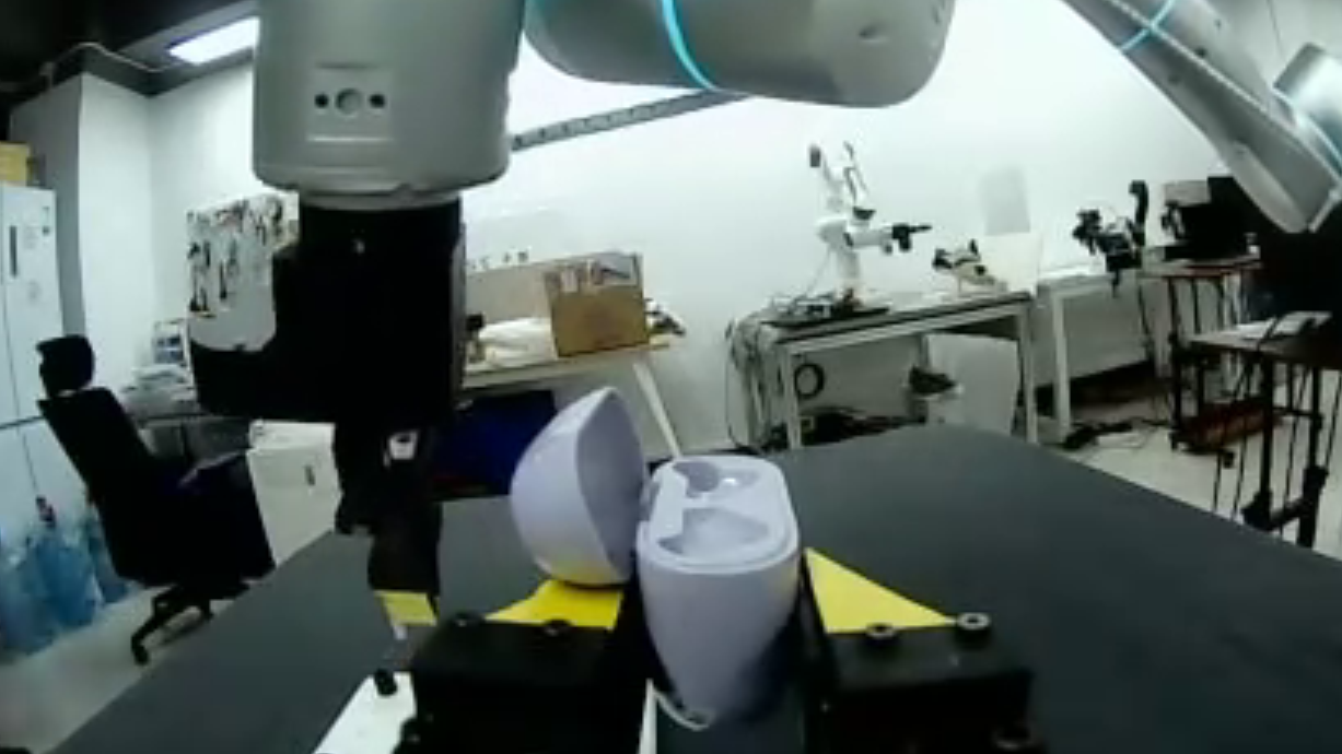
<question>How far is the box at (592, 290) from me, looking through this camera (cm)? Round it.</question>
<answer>It's roughly 247 centimetres from the lens.</answer>
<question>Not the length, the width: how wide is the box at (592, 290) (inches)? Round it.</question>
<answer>I'd say 14 inches.</answer>
